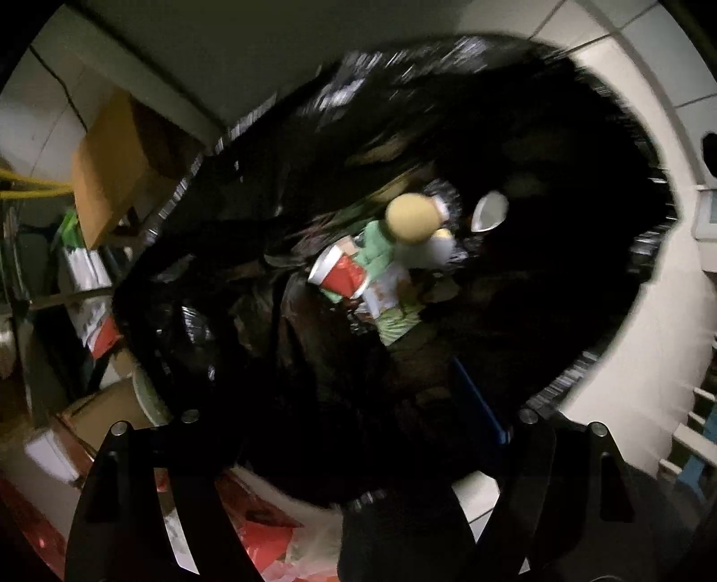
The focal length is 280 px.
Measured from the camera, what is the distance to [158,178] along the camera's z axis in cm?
33.1

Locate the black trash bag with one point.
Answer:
(278,188)

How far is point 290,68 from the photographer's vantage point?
10.4 cm

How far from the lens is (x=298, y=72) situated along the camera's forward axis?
0.11 metres

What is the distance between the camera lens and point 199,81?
7.7 cm
